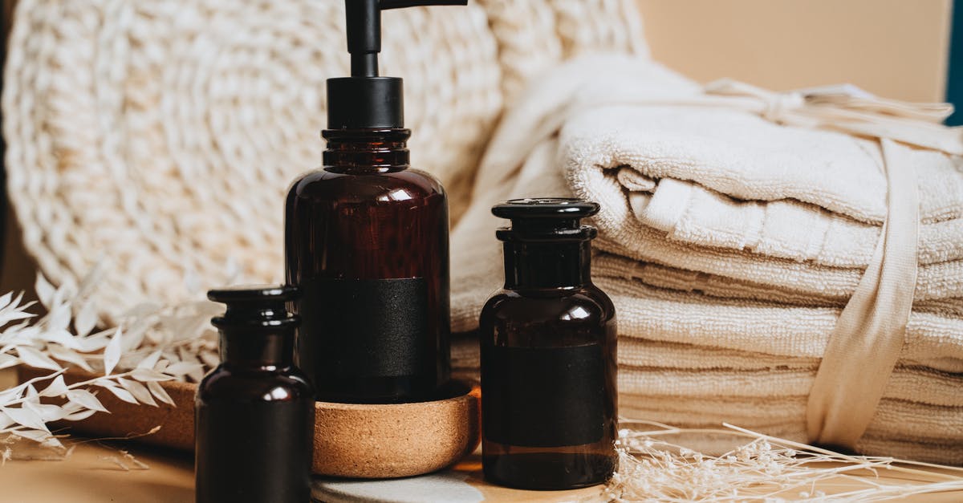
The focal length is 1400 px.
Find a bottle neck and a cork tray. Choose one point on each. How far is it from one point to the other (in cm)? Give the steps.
Bottle neck: at (547, 264), depth ≈ 60.3 cm
Cork tray: at (333, 429), depth ≈ 61.0 cm
Gap in the image plane ≈ 11.7 cm
Depth gap = 61.0 - 60.3 = 0.7 cm
Distance = √(gap in the image plane² + depth gap²) = √(11.7² + 0.7²) = 11.7 cm
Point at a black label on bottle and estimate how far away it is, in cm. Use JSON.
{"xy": [367, 326], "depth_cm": 61.6}
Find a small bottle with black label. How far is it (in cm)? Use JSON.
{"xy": [549, 354], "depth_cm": 59.8}
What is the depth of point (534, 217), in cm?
59.6
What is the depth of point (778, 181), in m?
0.642
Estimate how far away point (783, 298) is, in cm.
65.7
